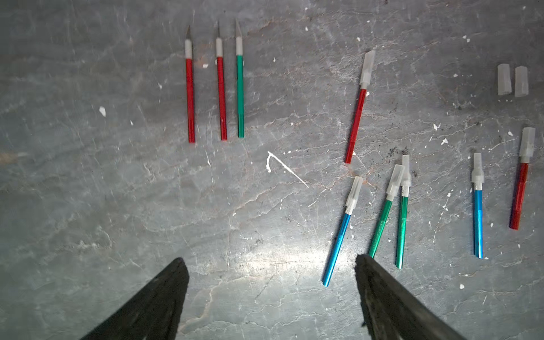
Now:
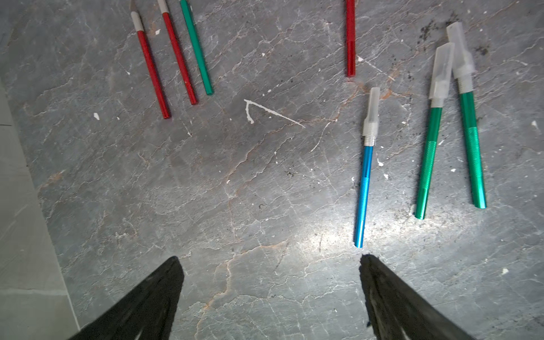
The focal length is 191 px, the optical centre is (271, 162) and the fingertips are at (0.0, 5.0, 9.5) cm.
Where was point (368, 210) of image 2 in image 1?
[337, 258]
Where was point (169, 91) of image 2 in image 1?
[201, 119]
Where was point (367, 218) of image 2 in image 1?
[335, 264]
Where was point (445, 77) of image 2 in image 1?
[397, 184]
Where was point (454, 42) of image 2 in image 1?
[405, 166]
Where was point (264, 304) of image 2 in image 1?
[237, 329]
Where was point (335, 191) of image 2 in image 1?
[318, 240]
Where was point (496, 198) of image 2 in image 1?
[406, 262]
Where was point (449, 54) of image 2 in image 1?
[401, 171]
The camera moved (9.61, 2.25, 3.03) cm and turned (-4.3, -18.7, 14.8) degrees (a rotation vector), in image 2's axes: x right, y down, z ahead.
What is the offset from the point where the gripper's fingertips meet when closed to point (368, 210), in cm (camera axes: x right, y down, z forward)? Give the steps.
In image 1: (337, 258)
Lens distortion: small
Without the rotation = (337, 258) rotated by (4.3, 18.7, -14.8) degrees = (441, 227)
Shift in x = 441 - 368 = 73 px
Pixels from centre = 441 - 271 = 170 px
Depth = (focal length × move right - pixels from centre × move ahead) / shift = (191 × 9.61 - 170 × 3.03) / 73 = (1835.51 - 515.1) / 73 = 1320.41 / 73 = 18.1 cm
Right of the camera ≈ 9.2 cm
Down from the camera ≈ 4.2 cm
Offset = (right, down, depth) - fingertips = (9.2, 4.2, 18.1) - (0.0, 5.0, 9.5) = (9.2, -0.8, 8.6) cm
Between the fingers? no
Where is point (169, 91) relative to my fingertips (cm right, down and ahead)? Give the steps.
In image 1: (201, 119)
Lens distortion: small
Without the rotation = (201, 119) rotated by (4.3, 18.7, -14.8) degrees = (255, 118)
Shift in x = 255 - 169 = 86 px
Pixels from centre = 255 - 271 = -16 px
Depth = (focal length × move right - pixels from centre × move ahead) / shift = (191 × 9.61 - (-16) × 3.03) / 86 = (1835.51 - (-48.48)) / 86 = 1883.99 / 86 = 21.9 cm
Right of the camera ≈ -11.6 cm
Down from the camera ≈ -7.7 cm
Offset = (right, down, depth) - fingertips = (-11.6, -7.7, 21.9) - (0.0, 5.0, 9.5) = (-11.6, -12.7, 12.4) cm
Between the fingers? no
